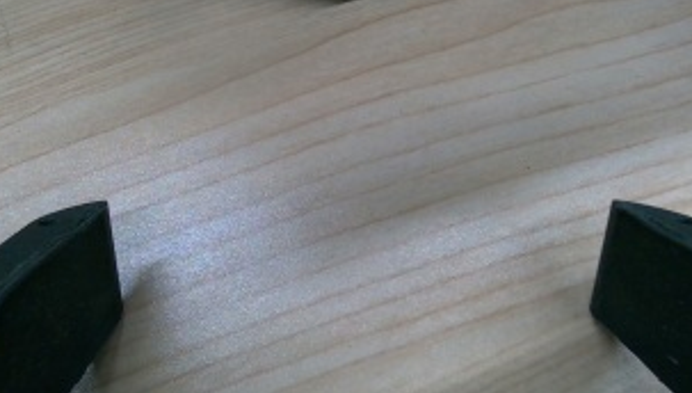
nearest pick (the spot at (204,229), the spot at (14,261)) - The spot at (14,261).
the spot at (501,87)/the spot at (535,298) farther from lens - The spot at (501,87).
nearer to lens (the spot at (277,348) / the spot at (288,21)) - The spot at (277,348).
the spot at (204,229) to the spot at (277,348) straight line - 1.4 inches.
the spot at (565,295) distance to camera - 5.1 inches.
